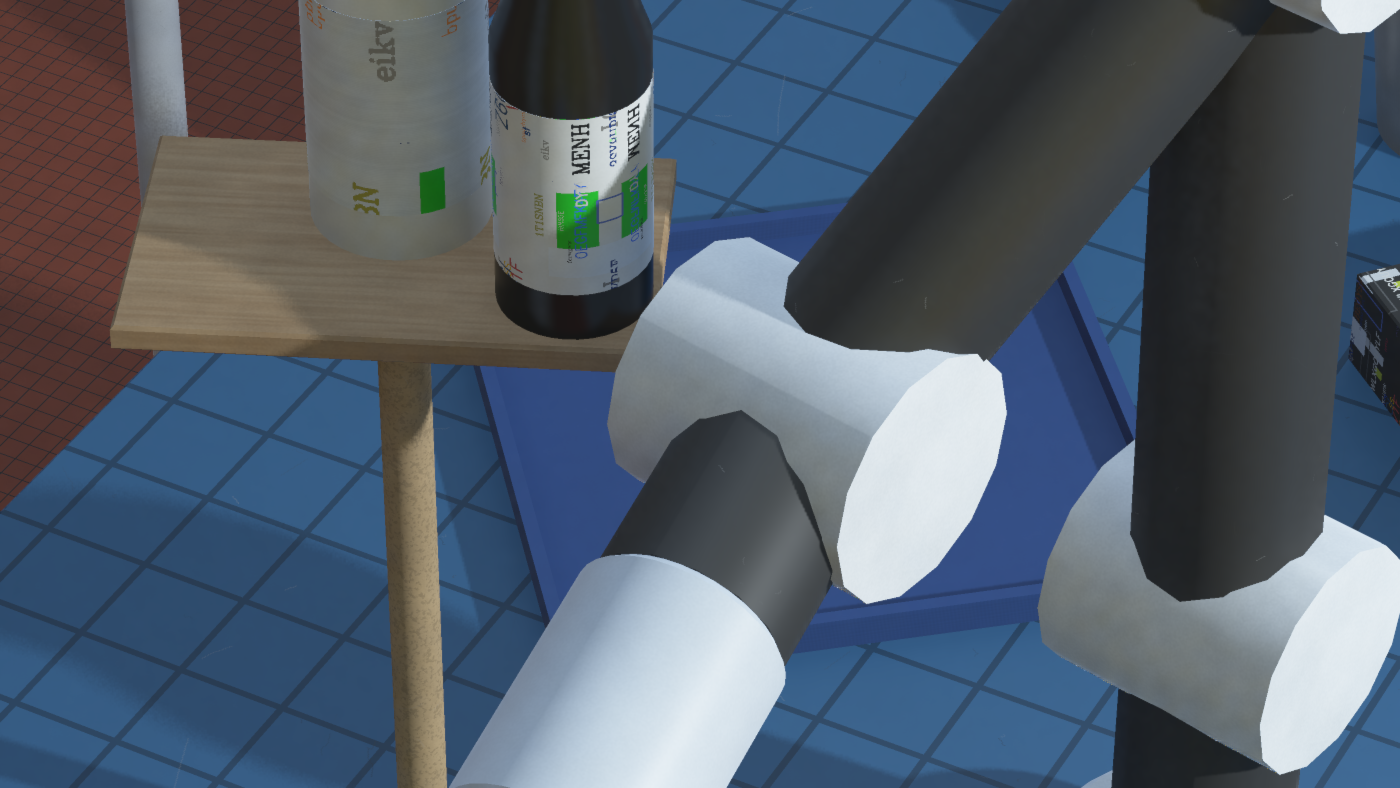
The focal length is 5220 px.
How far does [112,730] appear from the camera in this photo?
1621mm

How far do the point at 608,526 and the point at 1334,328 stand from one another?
1.209 feet

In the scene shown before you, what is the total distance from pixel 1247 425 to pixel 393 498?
0.244 m

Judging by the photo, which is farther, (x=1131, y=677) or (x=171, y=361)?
(x=171, y=361)

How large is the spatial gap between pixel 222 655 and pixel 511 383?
0.523ft

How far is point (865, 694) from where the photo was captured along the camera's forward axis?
64.35 inches

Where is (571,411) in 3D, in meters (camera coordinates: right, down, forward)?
(-0.043, 0.006, 1.738)

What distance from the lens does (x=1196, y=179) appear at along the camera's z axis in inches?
52.91

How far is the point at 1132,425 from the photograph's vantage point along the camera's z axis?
1.720 meters

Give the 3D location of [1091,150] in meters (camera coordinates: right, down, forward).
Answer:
(0.098, -0.061, 1.301)

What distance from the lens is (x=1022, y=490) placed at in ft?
5.600

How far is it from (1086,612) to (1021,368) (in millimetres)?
310

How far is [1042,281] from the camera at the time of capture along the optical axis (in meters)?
1.321

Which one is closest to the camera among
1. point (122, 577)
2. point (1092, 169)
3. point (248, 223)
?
point (1092, 169)

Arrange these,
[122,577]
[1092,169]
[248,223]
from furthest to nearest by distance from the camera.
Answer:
[122,577] → [248,223] → [1092,169]

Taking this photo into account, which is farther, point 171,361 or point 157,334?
point 171,361

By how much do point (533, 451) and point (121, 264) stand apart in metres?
1.466

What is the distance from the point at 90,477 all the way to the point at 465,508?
12.5 cm

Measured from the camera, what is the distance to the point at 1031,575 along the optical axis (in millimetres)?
1674

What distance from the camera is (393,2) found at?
1.355 metres

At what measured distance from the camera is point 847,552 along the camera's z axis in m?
1.315

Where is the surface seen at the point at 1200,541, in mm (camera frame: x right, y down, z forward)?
(136, 40, 1419)

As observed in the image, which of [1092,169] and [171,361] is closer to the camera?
[1092,169]
